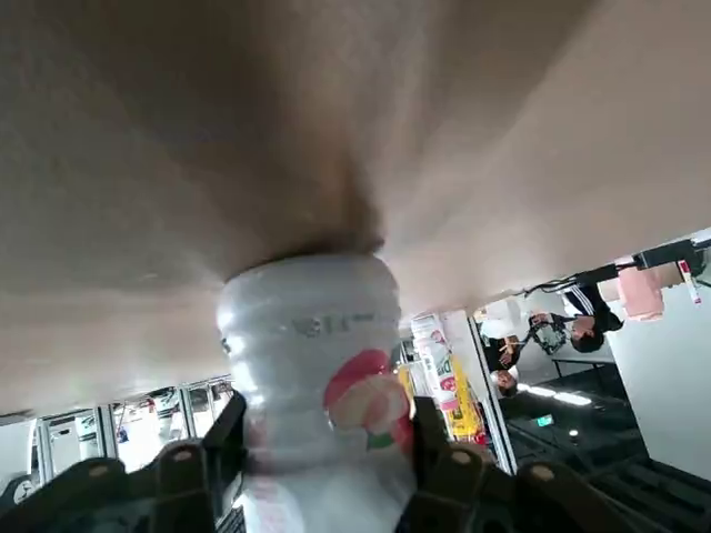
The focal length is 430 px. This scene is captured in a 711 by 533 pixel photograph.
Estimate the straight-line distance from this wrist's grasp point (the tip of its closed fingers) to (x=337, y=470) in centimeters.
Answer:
4.6

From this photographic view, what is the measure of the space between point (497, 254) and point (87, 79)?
0.735 ft

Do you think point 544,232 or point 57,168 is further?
point 544,232

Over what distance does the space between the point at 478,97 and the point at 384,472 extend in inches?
3.64

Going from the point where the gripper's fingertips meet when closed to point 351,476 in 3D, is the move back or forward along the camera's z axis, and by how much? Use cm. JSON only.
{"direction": "back", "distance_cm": 4.6}

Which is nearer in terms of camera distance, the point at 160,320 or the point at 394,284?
the point at 394,284

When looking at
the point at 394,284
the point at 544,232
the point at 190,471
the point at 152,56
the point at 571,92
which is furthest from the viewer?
the point at 544,232

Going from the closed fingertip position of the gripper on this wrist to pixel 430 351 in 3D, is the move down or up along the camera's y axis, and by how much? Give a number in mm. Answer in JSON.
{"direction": "down", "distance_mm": 111}

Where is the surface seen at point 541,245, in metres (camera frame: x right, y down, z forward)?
(0.108, -0.016, 0.252)

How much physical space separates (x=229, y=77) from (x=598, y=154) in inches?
3.68

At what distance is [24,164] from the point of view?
5.5cm

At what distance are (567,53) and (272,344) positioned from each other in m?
0.09

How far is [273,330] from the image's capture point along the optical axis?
11.4 centimetres

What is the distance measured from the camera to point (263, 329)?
115mm

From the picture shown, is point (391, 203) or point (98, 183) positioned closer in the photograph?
point (98, 183)

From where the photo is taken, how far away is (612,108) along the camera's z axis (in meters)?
0.08

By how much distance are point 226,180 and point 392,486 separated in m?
0.09

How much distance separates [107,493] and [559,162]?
0.13 m

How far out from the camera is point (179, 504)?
81 mm

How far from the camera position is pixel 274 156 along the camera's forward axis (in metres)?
0.07

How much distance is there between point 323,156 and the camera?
0.07m

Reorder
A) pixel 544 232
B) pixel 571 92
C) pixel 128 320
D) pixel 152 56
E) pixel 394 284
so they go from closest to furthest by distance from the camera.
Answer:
1. pixel 152 56
2. pixel 571 92
3. pixel 394 284
4. pixel 128 320
5. pixel 544 232

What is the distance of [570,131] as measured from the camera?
0.09 m

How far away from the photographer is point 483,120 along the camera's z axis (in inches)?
2.89

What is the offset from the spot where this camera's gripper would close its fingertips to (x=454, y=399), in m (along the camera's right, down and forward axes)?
(0.212, 0.214, 0.742)

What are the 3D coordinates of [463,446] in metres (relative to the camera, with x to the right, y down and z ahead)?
(0.027, 0.044, 0.107)

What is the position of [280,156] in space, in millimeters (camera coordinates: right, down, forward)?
(-12, -19, 69)
